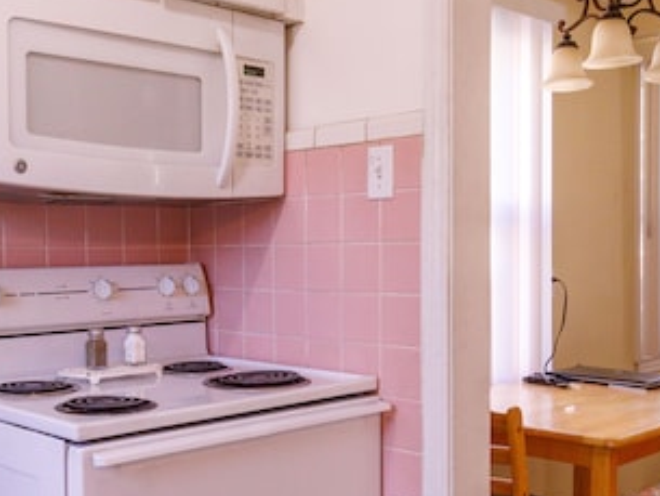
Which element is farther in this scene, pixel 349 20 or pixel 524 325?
pixel 524 325

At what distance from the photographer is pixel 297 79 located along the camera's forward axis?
2027 mm

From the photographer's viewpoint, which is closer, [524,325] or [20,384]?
[20,384]

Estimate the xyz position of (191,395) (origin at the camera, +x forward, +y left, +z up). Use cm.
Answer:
(166, 27, -29)

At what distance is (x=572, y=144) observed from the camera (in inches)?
152

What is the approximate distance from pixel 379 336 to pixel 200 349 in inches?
22.8

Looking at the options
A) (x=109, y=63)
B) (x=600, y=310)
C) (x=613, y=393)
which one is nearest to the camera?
(x=109, y=63)

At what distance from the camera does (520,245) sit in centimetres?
345

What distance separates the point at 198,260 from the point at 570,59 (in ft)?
4.87

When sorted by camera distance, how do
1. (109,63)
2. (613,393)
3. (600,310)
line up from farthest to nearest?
(600,310) > (613,393) > (109,63)

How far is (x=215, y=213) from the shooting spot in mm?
2208

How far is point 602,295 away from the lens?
403 centimetres

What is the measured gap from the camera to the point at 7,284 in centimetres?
187

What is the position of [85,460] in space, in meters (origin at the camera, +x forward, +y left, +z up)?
(1.31, 0.38, -0.33)

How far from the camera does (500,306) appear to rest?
132 inches

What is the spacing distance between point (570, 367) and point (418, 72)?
2298mm

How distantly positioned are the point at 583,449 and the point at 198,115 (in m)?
1.42

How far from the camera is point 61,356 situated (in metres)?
1.96

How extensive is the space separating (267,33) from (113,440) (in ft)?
3.37

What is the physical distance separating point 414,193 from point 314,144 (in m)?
0.30

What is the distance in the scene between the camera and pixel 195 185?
72.2 inches

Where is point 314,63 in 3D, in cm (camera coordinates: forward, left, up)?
(199, 4, 42)
